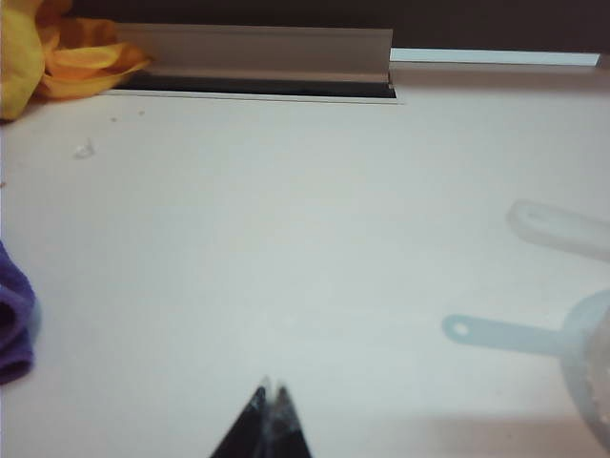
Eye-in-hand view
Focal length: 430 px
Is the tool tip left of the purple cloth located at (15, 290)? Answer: no
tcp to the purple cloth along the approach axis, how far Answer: roughly 5.4 inches
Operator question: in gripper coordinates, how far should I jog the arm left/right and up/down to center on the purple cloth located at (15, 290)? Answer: 6.5 inches left, 2.9 inches down
